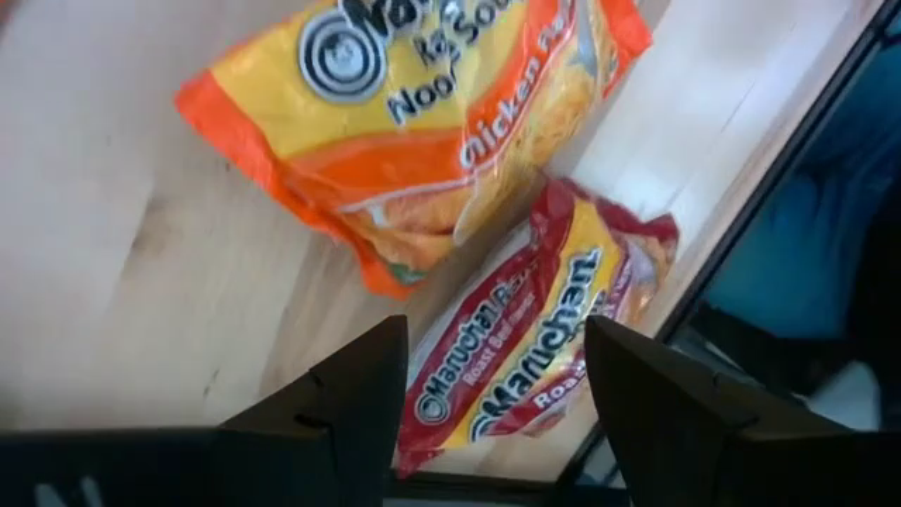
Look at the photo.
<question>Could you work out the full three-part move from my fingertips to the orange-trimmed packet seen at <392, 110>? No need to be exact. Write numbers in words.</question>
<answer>Left three centimetres, up five centimetres, forward four centimetres.</answer>
